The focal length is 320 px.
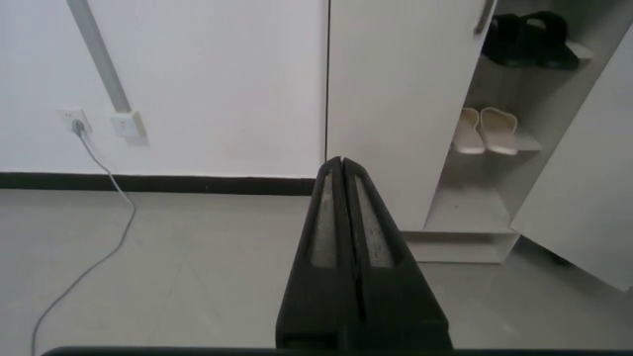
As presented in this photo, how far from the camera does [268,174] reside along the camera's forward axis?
121.3 centimetres

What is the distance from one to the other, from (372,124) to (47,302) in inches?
41.79

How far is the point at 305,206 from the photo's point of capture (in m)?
1.22

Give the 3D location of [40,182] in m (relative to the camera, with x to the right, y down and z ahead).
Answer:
(-1.089, -0.004, 1.275)

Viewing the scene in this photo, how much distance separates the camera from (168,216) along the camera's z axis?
1.19 m

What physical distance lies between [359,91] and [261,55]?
1.347 feet

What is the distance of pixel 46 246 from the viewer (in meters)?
1.10

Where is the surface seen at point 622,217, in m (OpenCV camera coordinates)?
(0.692, 0.075, 0.718)

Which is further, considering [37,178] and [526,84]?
[37,178]

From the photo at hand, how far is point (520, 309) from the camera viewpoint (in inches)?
37.08

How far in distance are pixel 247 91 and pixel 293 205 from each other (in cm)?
44.7

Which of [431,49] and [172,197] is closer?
[431,49]

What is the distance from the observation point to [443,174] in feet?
3.61

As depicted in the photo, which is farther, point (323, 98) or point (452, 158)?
point (452, 158)

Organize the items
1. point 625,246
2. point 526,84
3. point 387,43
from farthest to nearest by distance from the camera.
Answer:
point 526,84 > point 625,246 > point 387,43

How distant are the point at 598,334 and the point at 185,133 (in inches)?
54.37

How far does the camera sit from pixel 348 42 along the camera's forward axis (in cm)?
58.5

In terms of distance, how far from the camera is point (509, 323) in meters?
0.91

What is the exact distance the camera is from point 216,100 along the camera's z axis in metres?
1.02

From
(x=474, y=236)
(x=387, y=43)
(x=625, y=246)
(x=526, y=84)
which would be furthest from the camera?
(x=474, y=236)

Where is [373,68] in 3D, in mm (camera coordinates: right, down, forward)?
(113, -220, 618)

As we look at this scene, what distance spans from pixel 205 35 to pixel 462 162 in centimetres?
93.2

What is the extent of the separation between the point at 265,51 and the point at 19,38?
0.70 metres
